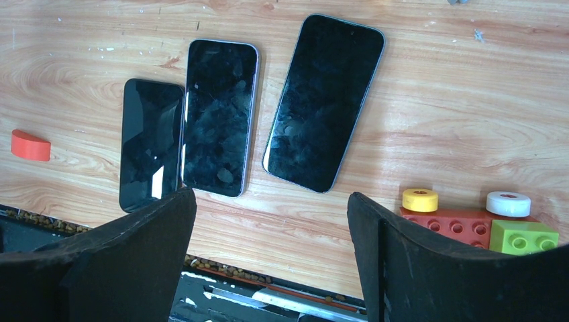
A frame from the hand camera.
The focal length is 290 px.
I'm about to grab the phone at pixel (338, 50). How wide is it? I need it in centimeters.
6.9 centimetres

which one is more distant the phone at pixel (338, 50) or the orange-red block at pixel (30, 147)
The orange-red block

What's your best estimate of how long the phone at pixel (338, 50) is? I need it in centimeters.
14.5 centimetres

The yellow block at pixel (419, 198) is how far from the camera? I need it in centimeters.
22.9 centimetres

